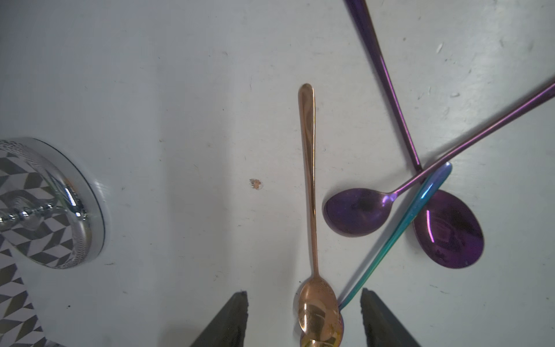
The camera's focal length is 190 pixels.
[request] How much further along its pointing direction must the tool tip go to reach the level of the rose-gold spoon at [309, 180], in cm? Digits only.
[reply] 8.4
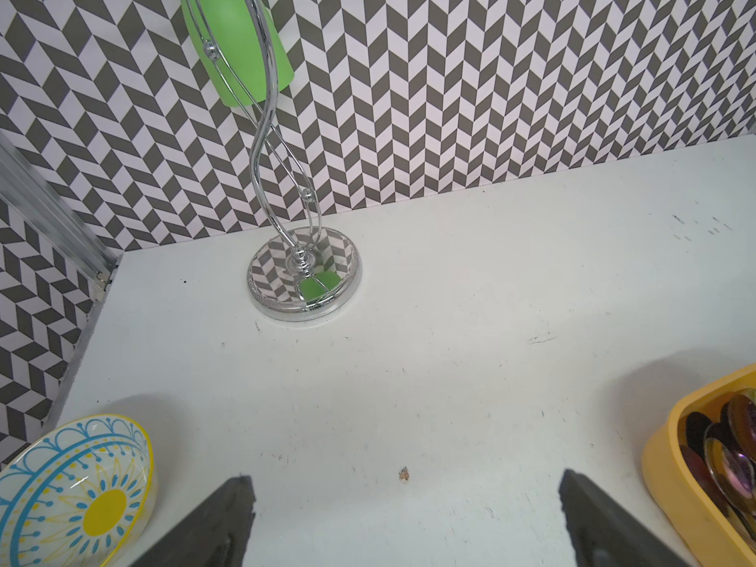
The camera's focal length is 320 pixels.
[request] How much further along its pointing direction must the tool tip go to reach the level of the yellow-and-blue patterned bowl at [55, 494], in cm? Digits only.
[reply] 11.0
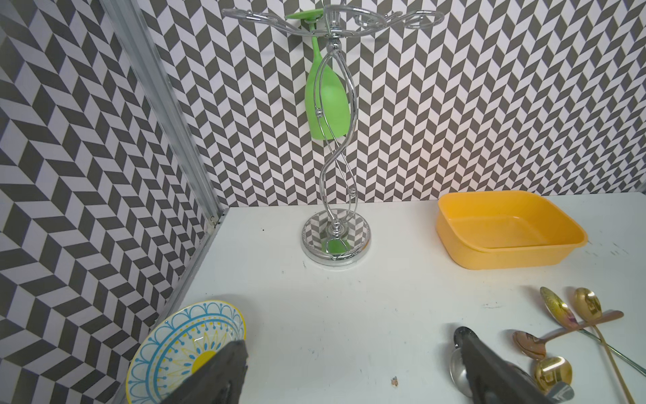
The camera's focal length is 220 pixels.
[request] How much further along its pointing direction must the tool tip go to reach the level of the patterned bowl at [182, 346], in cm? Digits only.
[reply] 13.3
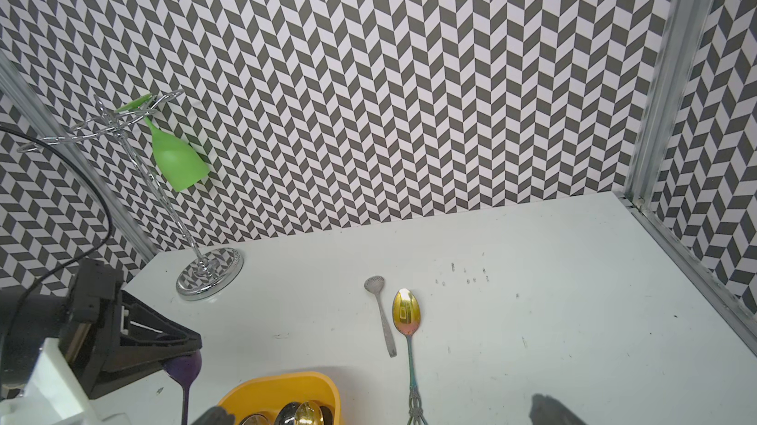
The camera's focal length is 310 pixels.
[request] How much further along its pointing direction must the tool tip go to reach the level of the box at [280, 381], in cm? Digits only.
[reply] 20.0
